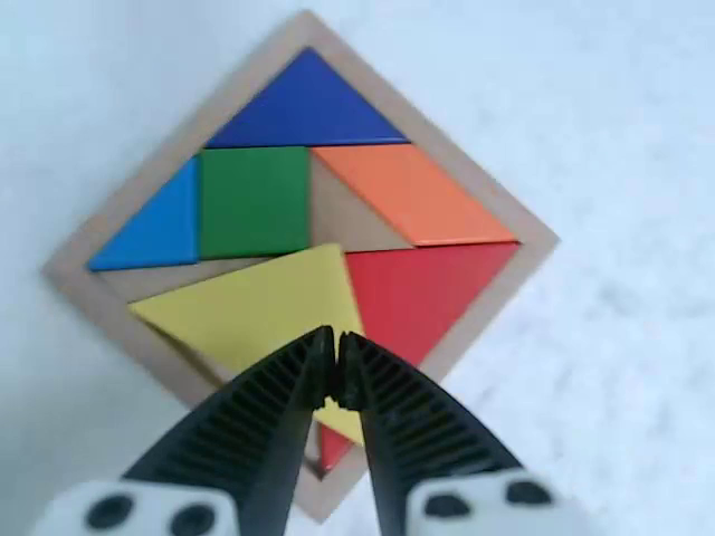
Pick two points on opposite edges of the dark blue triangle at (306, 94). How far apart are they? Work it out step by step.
True size: about 3.4 cm
Edges: (306, 48), (308, 145)
Size in pixels = sqrt((308 - 306)^2 + (145 - 48)^2) = 97 px
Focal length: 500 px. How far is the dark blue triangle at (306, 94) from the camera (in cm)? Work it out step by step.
Distance from the camera = focal length * true size / size in pixels = 500 * 3.4 / 97 = 17.5 cm
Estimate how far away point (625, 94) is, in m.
0.177
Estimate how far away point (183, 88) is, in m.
0.170
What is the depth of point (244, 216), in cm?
16.4
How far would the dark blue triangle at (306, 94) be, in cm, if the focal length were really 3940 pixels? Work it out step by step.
Distance from the camera = focal length * true size / size in pixels = 3940 * 3.4 / 97 = 138.1 cm
